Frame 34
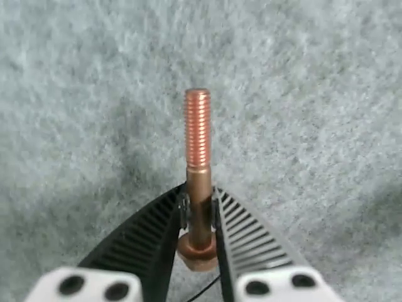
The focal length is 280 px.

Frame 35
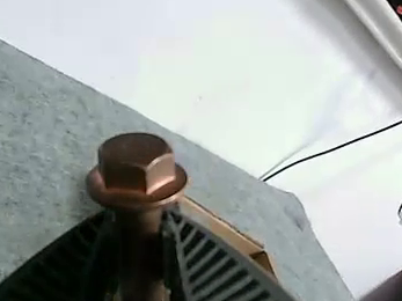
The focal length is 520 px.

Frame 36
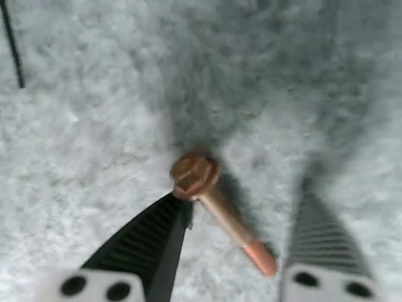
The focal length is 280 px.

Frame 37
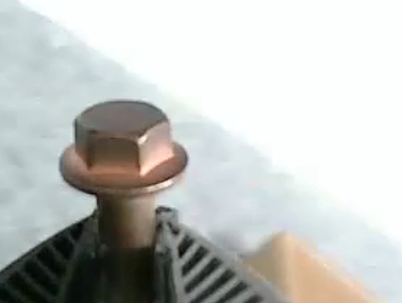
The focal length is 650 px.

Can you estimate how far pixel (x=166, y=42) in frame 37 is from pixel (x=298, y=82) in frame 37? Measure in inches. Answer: 4.9
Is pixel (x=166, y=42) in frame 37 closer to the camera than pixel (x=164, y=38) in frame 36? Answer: no
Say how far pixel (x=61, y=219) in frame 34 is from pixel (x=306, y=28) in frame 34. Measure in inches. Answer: 7.2
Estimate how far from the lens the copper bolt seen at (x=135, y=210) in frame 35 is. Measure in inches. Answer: 4.3
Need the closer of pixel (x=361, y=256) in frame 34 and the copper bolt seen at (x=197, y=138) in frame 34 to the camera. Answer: copper bolt seen at (x=197, y=138) in frame 34
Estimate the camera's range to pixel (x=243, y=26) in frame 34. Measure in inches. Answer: 5.6
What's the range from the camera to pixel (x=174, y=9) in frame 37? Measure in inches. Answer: 19.1
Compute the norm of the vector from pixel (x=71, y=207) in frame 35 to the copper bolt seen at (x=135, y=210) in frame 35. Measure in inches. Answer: 10.4
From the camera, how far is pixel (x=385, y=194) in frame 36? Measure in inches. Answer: 4.4
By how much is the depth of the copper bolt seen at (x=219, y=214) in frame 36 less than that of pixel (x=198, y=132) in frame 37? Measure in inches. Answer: 15.9
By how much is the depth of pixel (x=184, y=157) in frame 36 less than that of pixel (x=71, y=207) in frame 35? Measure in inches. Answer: 9.8
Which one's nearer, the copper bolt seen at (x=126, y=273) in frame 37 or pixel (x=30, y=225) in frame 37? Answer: copper bolt seen at (x=126, y=273) in frame 37
